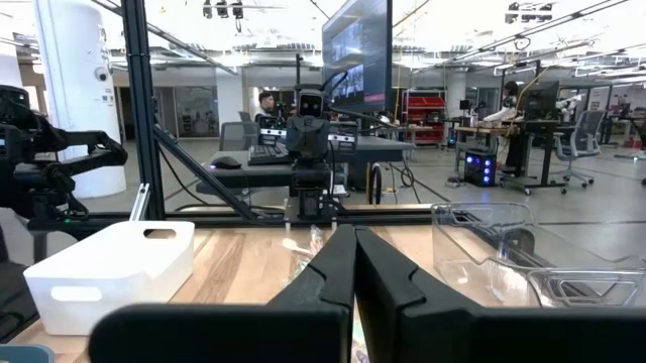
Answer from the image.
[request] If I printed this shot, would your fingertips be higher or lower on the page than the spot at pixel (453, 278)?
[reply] higher
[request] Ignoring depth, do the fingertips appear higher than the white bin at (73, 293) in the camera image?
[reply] yes
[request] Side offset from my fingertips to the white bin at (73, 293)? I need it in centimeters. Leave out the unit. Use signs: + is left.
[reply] 30.3
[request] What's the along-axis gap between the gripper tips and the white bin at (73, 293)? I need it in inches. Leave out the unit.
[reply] 8.3
